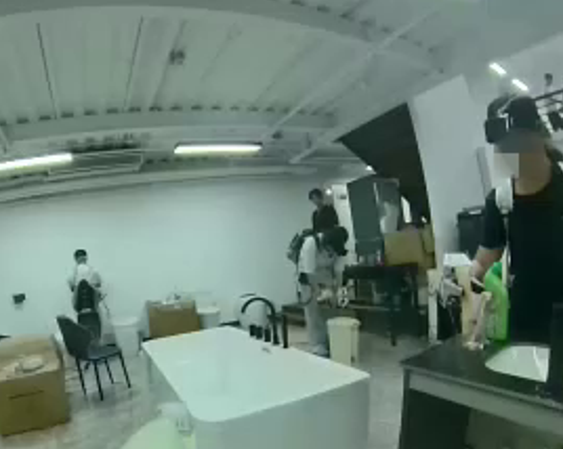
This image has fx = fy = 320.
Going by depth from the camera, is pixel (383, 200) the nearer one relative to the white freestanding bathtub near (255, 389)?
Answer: No
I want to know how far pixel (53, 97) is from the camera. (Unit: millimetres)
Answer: 2489 mm
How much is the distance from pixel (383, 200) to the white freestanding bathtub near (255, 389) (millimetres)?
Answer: 3503 mm
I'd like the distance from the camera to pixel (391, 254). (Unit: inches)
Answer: 161.8 in
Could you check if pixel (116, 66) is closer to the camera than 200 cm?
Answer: No
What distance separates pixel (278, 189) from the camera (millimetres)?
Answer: 6014 mm
